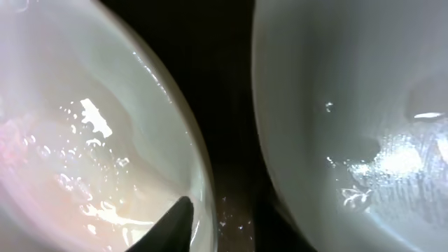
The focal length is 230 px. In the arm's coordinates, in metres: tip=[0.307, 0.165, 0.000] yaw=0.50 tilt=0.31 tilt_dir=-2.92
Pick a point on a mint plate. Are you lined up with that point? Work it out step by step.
Mint plate: at (350, 105)
Spot straight below the gripper: (223, 204)
Gap right in the picture ≈ 0.042 m
Gap up in the picture ≈ 0.046 m
Picture right, in the arm's axes = (cos(yaw), sin(yaw)) = (cos(0.50), sin(0.50)) = (0.878, 0.479)
Picture up, in the arm's axes = (-sin(yaw), cos(yaw)) = (-0.479, 0.878)
Move = gap right × picture right + gap up × picture up = 0.042 × (0.878, 0.479) + 0.046 × (-0.479, 0.878) = (0.015, 0.061) m
Goal = tip + move = (0.307, 0.165) + (0.015, 0.061) = (0.322, 0.226) m
Distance to move = √(0.015² + 0.061²) = 0.063 m
Lined up (within 0.02 m)? 0.063 ≥ 0.02, so no
